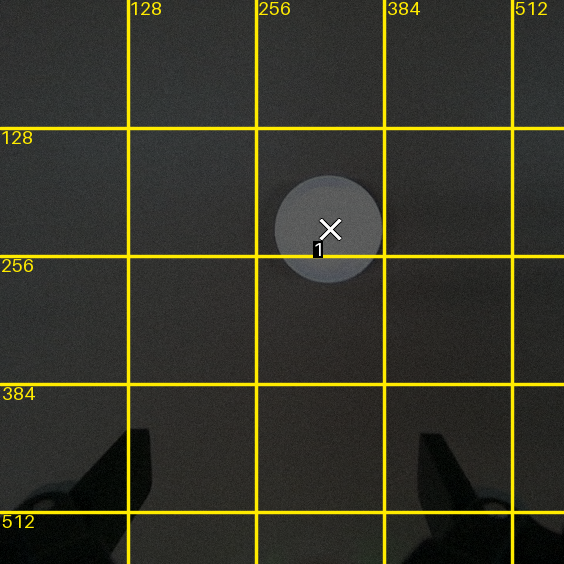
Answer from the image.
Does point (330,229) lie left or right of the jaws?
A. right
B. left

A.

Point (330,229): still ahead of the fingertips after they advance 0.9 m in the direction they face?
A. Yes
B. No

B.

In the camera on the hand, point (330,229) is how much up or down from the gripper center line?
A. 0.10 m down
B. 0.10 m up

B.

